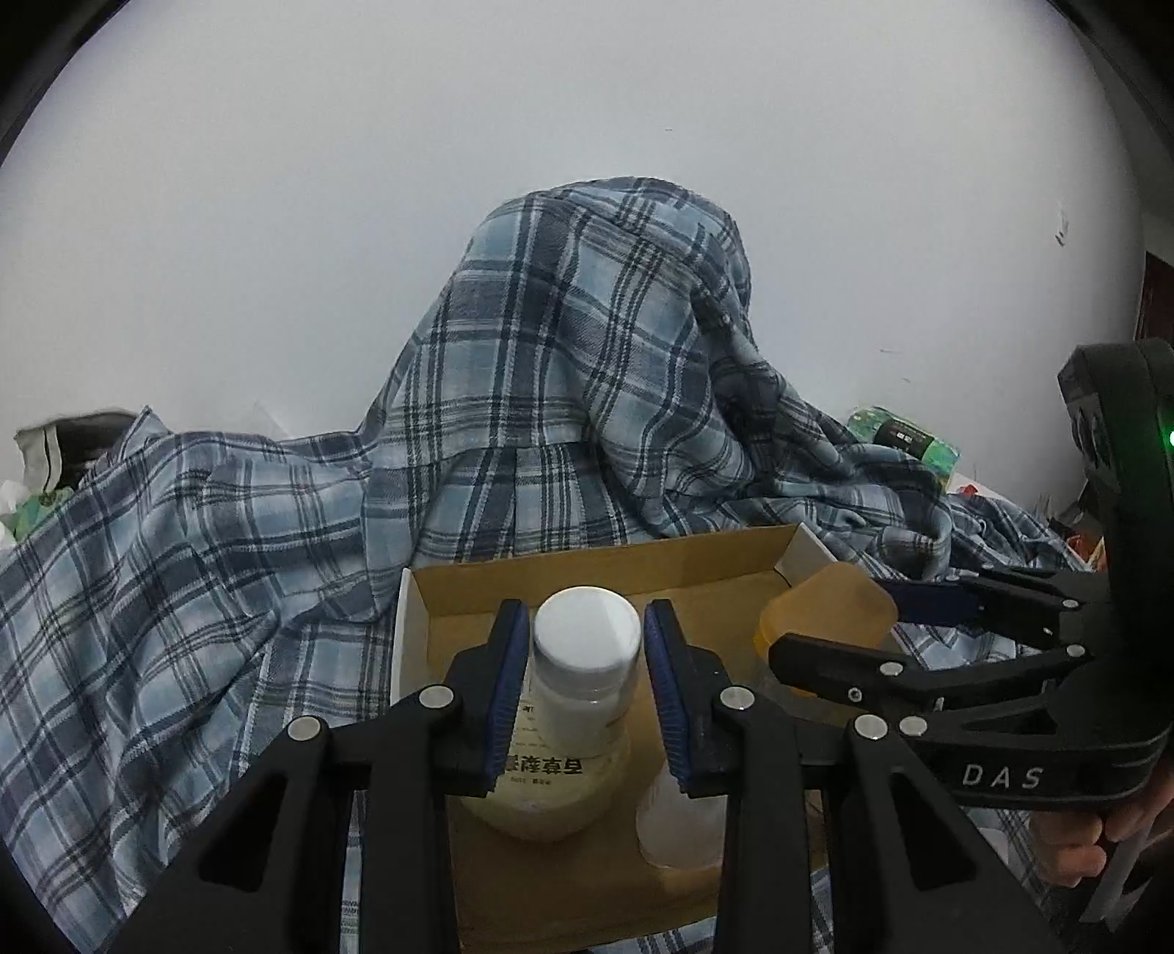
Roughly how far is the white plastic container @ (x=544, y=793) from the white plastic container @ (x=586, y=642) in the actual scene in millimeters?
About 64 mm apart.
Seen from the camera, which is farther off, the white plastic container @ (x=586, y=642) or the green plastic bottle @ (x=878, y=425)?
The green plastic bottle, I'd say.
